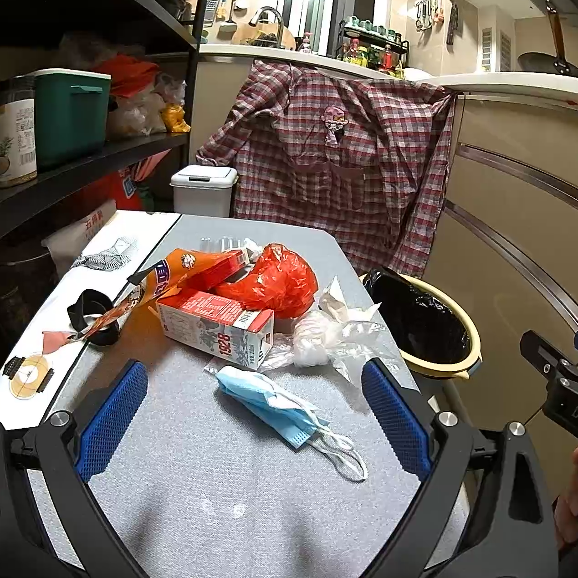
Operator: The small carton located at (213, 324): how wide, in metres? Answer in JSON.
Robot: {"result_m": 0.058}
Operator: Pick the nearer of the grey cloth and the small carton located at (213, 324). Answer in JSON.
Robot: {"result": "grey cloth"}
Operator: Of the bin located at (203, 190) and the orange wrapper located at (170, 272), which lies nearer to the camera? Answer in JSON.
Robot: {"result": "orange wrapper"}
